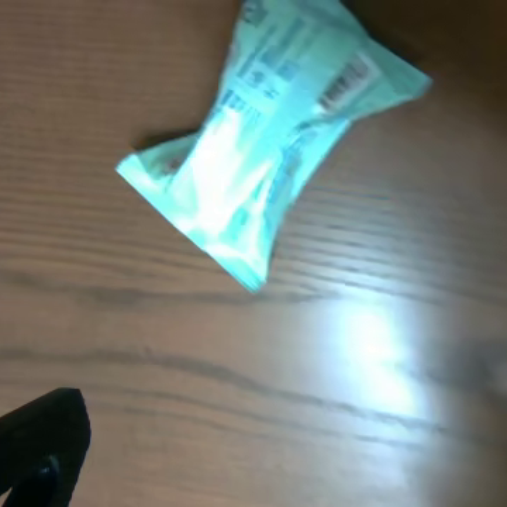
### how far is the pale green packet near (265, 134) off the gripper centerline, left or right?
1.5 cm to the left

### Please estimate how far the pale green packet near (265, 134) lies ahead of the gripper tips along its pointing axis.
11.6 cm

